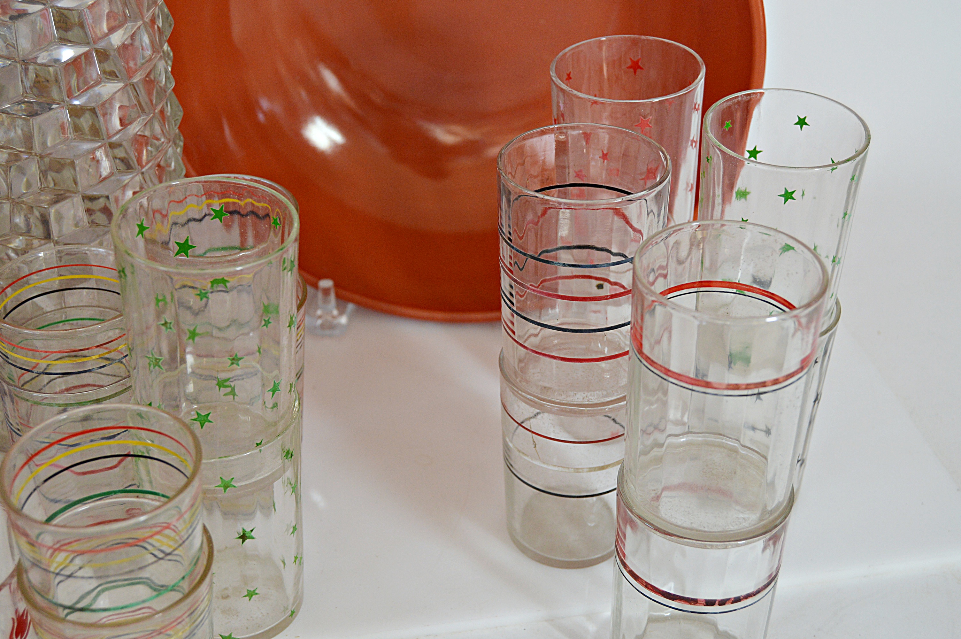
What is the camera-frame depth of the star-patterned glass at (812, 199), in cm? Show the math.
Edges: (861, 119), (797, 490)
Physical size parallel to the image plane ≈ 17.6 cm
Apparent size = √((861 - 797)² + (490 - 119)²) = 376 px
Focal length ≈ 1390 px
Distance from the camera = focal length × physical size / apparent size = 1390 × 17.6 / 376 = 65.1 cm
